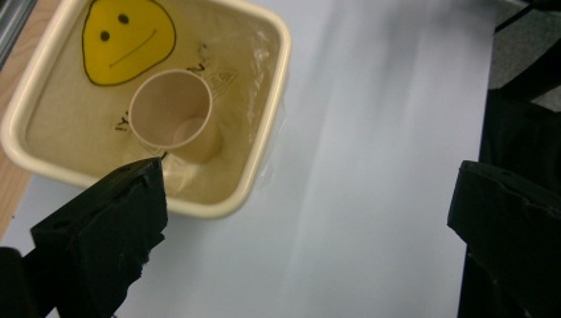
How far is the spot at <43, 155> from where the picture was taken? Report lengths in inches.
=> approx. 7.6 inches
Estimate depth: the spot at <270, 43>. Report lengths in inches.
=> approx. 8.5 inches
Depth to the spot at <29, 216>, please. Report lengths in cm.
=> approx. 30.0 centimetres
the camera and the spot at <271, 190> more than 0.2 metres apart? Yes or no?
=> yes
